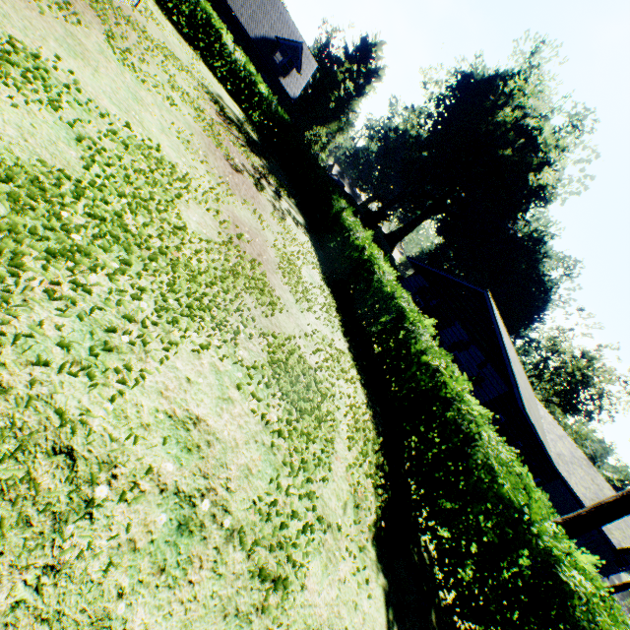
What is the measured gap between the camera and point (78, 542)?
2.40 meters

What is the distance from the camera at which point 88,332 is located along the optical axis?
3004mm

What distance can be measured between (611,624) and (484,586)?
6.13ft

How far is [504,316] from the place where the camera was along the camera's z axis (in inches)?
2032

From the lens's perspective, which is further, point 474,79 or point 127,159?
point 474,79

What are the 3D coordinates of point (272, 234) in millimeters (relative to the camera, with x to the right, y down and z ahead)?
(-1398, -2619, 10281)

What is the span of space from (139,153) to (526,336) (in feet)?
209

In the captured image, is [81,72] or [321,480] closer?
[321,480]

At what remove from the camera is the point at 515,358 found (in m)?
19.4

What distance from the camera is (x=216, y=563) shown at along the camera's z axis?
10.5ft

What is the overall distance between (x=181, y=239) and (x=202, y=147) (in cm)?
621

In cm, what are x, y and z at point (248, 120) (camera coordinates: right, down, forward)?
(-474, -1387, 2247)

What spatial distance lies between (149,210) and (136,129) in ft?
10.0

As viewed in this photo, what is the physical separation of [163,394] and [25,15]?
7.56 meters

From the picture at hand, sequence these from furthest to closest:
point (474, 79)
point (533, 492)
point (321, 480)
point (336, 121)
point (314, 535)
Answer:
1. point (336, 121)
2. point (474, 79)
3. point (533, 492)
4. point (321, 480)
5. point (314, 535)

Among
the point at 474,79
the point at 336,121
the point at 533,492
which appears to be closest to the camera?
the point at 533,492

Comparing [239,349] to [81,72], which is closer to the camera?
[239,349]

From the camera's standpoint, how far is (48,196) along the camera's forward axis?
3.65 metres

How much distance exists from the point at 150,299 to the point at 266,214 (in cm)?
809

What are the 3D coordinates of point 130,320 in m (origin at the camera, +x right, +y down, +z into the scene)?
(-2.02, 0.06, 3.45)

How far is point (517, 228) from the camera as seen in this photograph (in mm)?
45938

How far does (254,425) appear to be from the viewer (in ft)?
14.1

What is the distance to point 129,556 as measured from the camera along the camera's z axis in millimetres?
2639
